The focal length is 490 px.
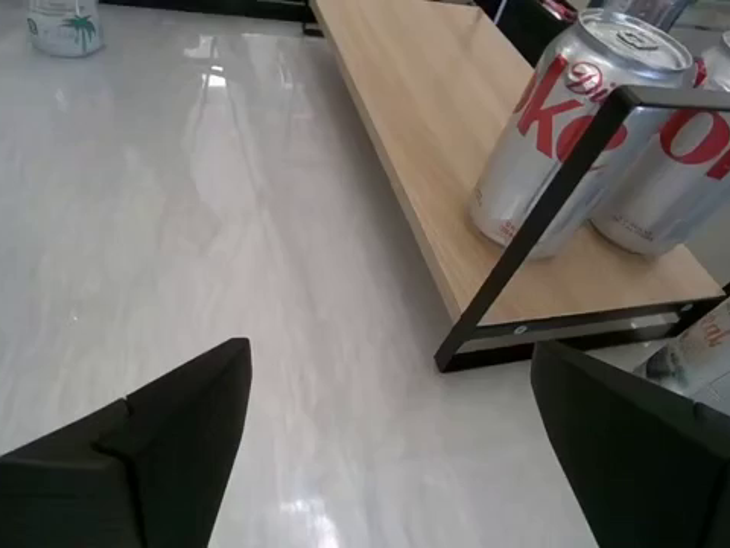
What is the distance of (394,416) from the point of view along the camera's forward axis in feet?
0.904

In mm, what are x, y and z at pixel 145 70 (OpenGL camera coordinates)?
(-200, 184, -439)

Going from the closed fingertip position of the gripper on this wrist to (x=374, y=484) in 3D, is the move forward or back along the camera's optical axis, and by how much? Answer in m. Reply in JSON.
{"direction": "forward", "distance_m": 0.139}

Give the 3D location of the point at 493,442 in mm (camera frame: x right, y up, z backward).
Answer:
(72, -95, -280)

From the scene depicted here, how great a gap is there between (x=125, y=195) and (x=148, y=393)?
0.989ft

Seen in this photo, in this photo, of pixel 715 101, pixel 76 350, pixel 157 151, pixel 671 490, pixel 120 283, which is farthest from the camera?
pixel 157 151

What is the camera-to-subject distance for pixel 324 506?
23.6cm

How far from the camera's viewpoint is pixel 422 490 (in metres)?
0.252

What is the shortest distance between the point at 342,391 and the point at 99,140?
0.266 m

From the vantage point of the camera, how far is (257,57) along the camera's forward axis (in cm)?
50.1

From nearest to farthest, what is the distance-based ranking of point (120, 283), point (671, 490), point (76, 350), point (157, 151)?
point (671, 490) < point (76, 350) < point (120, 283) < point (157, 151)

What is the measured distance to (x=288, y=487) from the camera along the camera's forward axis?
23.7 cm

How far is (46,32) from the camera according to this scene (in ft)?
1.301

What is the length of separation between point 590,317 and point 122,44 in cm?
46.7

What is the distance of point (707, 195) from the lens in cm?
29.5

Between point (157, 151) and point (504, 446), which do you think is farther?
point (157, 151)

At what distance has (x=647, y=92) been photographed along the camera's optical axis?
0.169m

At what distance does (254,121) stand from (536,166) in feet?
0.849

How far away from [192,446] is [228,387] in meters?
0.016

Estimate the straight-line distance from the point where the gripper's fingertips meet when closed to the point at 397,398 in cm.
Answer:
18.2

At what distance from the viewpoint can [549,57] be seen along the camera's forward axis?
24.2cm

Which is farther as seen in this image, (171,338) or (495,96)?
(495,96)

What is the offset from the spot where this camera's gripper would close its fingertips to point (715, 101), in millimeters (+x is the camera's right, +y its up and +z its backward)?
(116, 79, -66)

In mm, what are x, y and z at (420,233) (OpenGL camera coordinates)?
(34, 25, -312)

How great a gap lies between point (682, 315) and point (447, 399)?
199mm

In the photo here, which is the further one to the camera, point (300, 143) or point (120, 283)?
point (300, 143)

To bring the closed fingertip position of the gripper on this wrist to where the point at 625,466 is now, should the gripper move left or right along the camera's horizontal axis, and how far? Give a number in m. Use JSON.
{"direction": "right", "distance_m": 0.034}
